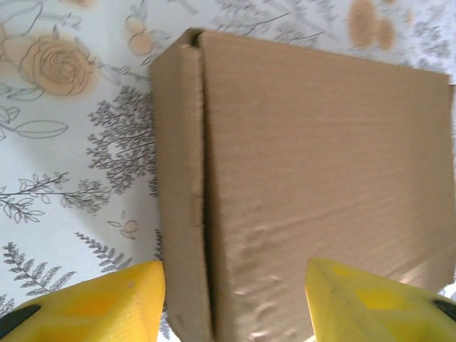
I need to know whether the paper box at <298, 153> is less than 3.4 cm from the hand's fingertips. (yes/no) No.
